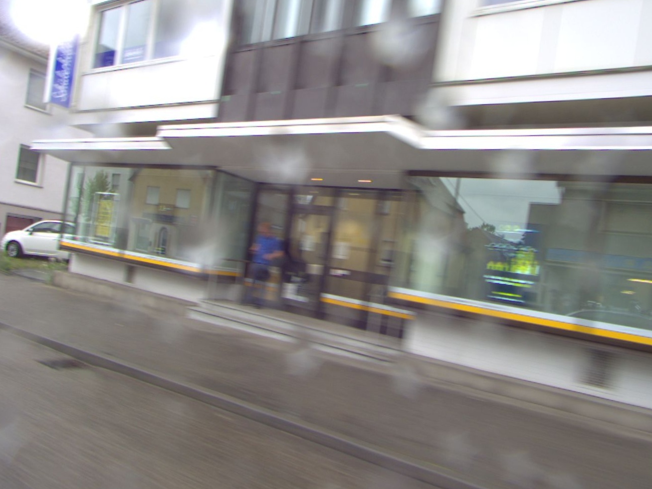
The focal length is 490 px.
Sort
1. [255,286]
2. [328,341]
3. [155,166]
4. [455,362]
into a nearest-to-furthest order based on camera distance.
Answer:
[455,362] → [328,341] → [255,286] → [155,166]

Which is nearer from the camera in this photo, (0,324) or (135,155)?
(0,324)

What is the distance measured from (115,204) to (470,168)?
29.5 feet

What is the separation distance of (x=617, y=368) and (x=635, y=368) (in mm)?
193

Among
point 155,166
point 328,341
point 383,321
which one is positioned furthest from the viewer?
point 155,166

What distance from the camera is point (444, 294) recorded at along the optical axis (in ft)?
26.4

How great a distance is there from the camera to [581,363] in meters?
6.52

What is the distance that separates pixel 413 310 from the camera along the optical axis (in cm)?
744

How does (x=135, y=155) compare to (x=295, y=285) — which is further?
(x=295, y=285)

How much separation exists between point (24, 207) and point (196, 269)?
43.2ft

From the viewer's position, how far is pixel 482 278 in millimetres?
8186

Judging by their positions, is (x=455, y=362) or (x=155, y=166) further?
(x=155, y=166)

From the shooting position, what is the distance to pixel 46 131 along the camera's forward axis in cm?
1982

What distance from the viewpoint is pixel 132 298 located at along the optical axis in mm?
11118

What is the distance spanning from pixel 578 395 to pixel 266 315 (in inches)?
211

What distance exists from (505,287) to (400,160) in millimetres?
2314

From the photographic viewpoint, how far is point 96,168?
12.9 meters

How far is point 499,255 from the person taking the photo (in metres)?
7.00

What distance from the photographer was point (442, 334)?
24.7 feet

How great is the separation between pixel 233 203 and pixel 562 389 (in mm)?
7245

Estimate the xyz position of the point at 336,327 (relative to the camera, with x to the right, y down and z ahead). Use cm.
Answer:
(19, 149, 909)

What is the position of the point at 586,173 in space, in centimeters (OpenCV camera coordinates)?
(326, -86, 630)

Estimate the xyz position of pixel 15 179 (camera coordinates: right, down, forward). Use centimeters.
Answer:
(-1197, -241, 1902)
